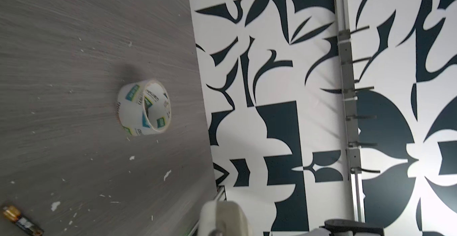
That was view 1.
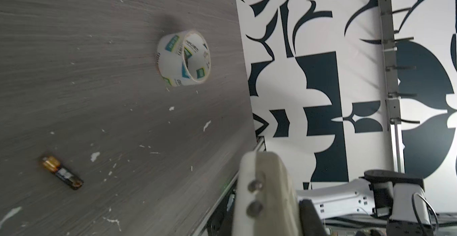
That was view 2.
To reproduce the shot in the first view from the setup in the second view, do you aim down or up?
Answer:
Up
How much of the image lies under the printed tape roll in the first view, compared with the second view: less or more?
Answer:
Less
